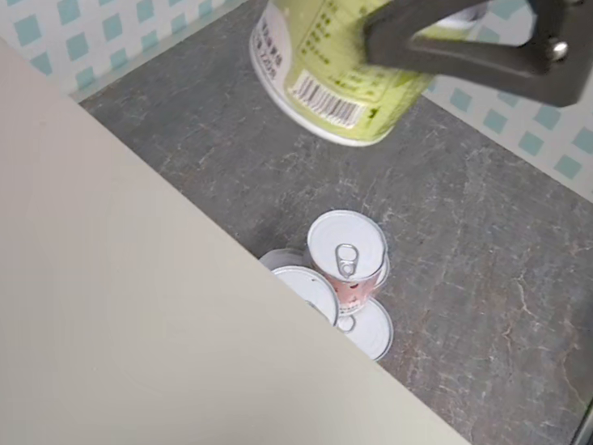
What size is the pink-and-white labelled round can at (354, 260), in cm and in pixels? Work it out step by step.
Actual size ≈ 8.3 cm
Opposite edges: (325, 213), (374, 293)
Size in pixels = √((374 - 325)² + (293 - 213)²) = 94 px
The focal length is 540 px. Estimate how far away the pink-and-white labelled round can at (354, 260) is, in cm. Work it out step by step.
Depth = focal length × actual size / size in pixels = 540 × 8.3 / 94 = 47.7 cm
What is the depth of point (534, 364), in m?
0.596
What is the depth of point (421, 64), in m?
0.189
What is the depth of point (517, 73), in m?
0.186
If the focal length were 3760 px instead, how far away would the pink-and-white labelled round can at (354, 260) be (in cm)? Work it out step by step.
Depth = focal length × actual size / size in pixels = 3760 × 8.3 / 94 = 332.0 cm
